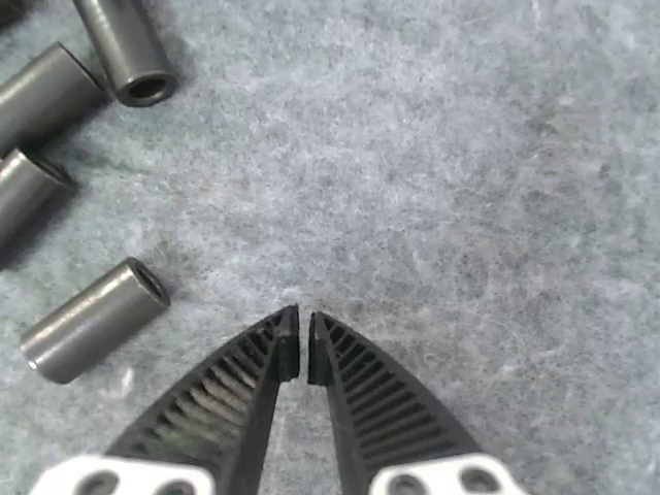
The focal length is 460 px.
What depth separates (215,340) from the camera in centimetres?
13.5

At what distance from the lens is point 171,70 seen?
13.6 centimetres

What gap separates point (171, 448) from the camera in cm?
8.0

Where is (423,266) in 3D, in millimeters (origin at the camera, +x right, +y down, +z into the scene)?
(25, 6, 141)

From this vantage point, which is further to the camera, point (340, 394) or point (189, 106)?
point (189, 106)

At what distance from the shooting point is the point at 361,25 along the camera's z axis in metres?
0.149

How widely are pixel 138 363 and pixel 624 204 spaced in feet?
0.505

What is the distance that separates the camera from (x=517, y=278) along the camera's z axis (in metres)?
0.142

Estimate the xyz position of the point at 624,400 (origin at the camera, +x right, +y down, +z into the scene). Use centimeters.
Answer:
(8.4, 4.5, 13.8)

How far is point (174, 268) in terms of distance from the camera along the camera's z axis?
5.41 inches

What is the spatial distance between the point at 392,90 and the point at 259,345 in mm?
89

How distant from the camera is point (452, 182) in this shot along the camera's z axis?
144 millimetres

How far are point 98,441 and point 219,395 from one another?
0.062 meters

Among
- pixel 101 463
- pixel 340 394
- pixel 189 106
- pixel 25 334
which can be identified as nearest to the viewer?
pixel 101 463

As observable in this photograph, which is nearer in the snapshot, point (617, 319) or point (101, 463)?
point (101, 463)

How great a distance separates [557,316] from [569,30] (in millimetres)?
92

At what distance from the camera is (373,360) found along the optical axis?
0.348 ft

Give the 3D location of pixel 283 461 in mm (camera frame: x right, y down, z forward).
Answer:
(-16, 60, 132)

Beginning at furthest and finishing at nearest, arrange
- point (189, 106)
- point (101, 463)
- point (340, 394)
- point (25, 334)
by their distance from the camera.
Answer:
point (189, 106) → point (25, 334) → point (340, 394) → point (101, 463)

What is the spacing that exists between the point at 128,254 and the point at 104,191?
20 millimetres

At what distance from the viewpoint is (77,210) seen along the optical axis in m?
0.138

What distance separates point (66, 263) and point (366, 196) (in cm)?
9.0
